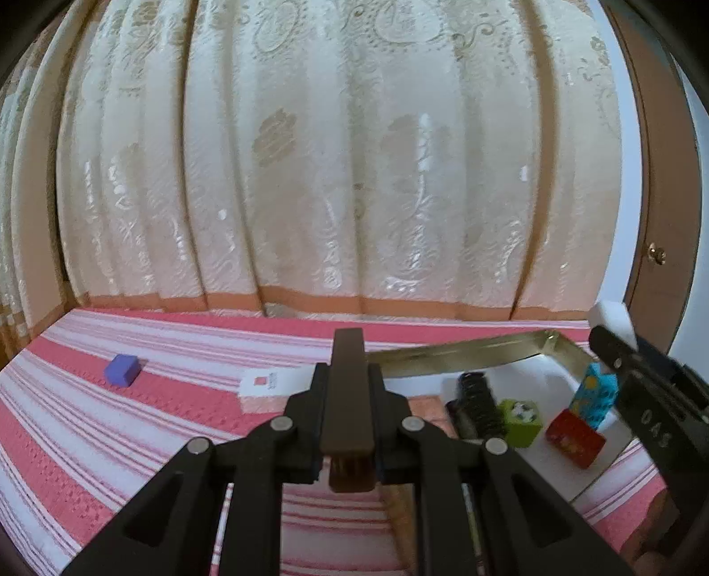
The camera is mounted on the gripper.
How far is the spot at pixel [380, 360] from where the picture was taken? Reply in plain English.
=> Roughly 251mm from the viewpoint.
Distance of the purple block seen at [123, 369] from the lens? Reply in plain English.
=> Maybe 217mm.
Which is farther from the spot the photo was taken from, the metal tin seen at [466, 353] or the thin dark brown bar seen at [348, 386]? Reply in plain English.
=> The metal tin is more distant.
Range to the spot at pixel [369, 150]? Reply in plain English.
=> Close to 328mm.
